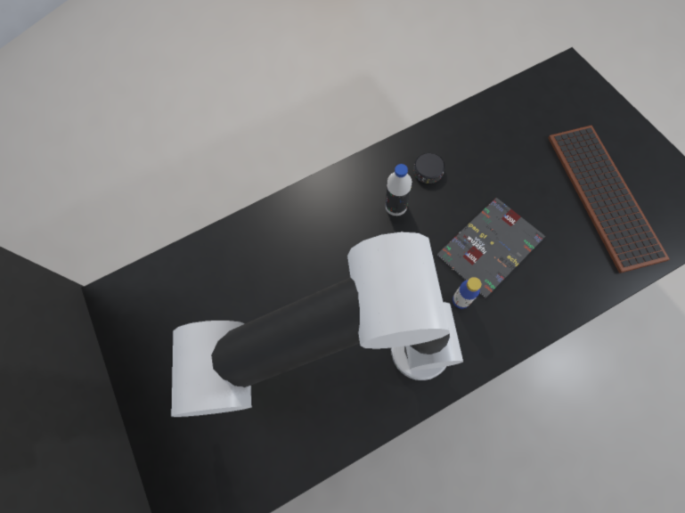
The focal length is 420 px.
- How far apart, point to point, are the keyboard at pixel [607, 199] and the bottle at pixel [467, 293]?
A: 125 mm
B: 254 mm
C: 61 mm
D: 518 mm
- D: 518 mm
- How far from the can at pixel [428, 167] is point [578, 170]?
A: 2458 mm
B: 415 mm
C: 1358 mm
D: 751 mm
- B: 415 mm
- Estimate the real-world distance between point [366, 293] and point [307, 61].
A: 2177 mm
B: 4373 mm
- A: 2177 mm
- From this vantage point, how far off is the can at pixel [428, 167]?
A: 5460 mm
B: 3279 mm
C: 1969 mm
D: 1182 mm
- D: 1182 mm
